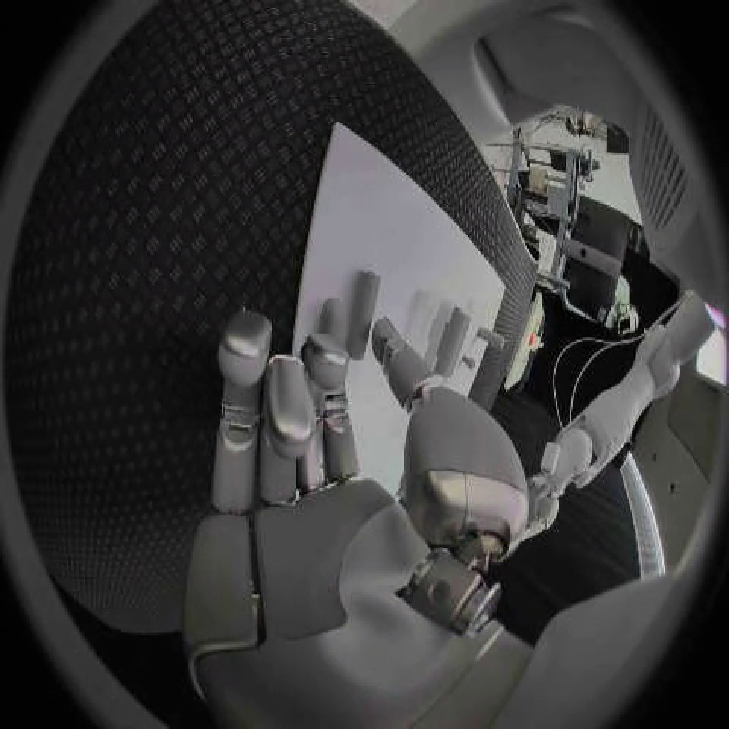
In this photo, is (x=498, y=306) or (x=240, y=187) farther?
(x=498, y=306)

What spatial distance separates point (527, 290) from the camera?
1.552ft

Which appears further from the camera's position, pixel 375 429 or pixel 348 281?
pixel 375 429

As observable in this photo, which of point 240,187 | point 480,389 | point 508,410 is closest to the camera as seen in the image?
point 240,187

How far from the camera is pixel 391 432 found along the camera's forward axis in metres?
0.232

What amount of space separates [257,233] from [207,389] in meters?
0.081

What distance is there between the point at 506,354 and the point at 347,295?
59.7 cm

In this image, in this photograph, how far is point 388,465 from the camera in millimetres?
262

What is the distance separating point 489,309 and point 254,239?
13.67 inches

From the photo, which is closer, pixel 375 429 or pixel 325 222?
pixel 325 222

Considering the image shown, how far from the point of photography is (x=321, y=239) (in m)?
0.110

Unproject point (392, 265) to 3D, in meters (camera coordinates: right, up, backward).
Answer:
(0.026, 0.061, -0.148)

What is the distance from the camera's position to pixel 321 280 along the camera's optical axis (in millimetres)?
120

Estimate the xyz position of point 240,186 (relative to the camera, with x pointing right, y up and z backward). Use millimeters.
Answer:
(-61, 73, -78)

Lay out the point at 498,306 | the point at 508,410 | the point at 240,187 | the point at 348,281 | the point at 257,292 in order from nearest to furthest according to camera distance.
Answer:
the point at 240,187 < the point at 257,292 < the point at 348,281 < the point at 498,306 < the point at 508,410

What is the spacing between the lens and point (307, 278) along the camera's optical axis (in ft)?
0.376

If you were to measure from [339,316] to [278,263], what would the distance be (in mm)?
46

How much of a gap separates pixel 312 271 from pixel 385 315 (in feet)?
0.230

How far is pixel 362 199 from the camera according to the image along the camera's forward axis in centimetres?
11.4

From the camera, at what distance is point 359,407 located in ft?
0.603

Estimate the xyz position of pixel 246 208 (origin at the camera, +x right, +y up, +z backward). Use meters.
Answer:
(-0.059, 0.065, -0.085)

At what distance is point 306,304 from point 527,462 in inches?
73.12

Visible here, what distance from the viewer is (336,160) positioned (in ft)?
0.312
